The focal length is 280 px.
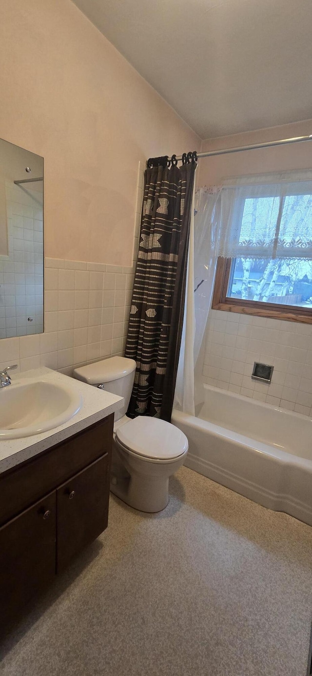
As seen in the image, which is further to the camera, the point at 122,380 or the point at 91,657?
the point at 122,380

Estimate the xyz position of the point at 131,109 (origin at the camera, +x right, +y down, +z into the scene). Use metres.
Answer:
(-0.14, -1.34, 1.62)

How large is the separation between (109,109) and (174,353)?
1458mm

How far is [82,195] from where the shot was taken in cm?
144

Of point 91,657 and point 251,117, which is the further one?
point 251,117

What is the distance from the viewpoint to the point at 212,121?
2.04m

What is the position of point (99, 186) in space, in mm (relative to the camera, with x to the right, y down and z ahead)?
(-312, -837, 1527)

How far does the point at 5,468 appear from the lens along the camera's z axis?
757 millimetres

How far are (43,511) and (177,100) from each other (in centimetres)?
240

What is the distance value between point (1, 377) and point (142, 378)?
1.03 meters

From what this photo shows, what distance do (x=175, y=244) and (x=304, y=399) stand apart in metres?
1.51

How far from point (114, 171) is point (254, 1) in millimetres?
898

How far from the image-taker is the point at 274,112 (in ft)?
6.11

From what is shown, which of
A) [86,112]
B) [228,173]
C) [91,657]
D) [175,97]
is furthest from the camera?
[228,173]

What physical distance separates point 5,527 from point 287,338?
2.05 m

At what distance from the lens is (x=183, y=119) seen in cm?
205

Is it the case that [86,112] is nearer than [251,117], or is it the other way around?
[86,112]

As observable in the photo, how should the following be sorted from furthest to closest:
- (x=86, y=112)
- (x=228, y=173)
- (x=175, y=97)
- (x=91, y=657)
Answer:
(x=228, y=173)
(x=175, y=97)
(x=86, y=112)
(x=91, y=657)

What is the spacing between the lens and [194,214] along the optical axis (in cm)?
180

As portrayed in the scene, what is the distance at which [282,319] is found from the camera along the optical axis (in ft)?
7.07

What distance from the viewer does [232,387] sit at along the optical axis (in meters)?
2.44

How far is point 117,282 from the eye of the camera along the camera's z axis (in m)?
1.79

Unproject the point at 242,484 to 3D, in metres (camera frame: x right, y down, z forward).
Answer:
(0.55, 0.93, 1.76)
